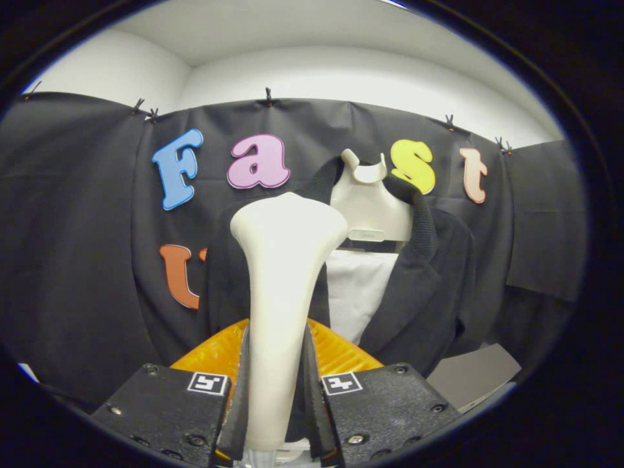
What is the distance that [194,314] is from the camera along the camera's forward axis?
67.7 centimetres

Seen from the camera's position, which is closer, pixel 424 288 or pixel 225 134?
pixel 424 288

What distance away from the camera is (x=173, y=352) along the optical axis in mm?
631

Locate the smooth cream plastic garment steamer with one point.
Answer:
(284,279)

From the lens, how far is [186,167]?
2.127ft

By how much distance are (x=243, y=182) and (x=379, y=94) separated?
778 mm

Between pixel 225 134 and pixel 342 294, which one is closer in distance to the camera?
pixel 342 294

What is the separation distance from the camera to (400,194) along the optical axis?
0.890ft

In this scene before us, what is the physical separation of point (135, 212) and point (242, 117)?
614 millimetres

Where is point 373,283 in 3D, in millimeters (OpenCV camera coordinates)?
(76, 67, 239)

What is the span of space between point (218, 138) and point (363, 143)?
0.549 m

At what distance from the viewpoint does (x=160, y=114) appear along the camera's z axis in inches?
28.88

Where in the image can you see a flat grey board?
(472, 373)

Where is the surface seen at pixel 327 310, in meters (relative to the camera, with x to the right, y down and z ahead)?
(0.020, 0.099, 0.225)

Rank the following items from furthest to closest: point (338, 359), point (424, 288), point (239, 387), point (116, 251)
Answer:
1. point (116, 251)
2. point (424, 288)
3. point (338, 359)
4. point (239, 387)

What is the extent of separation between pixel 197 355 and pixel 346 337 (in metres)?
0.206

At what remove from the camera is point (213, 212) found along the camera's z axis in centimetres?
66.4

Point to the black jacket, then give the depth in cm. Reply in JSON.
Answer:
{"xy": [430, 286], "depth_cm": 23.1}

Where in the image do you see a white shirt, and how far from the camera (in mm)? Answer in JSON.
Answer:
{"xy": [359, 293], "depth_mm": 238}

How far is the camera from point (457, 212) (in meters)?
0.659

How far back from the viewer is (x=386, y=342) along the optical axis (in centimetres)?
22.0
